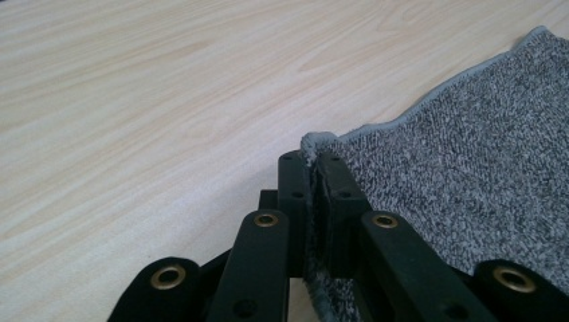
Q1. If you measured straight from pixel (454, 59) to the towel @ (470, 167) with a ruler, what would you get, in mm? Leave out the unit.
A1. 88

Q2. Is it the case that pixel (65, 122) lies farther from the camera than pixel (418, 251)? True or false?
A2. true

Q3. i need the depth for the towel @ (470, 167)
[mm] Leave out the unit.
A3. 163

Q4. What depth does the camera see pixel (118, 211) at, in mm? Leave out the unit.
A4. 144

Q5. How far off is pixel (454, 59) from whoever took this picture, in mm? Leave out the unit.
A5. 205

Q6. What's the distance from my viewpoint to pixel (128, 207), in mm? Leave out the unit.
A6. 145

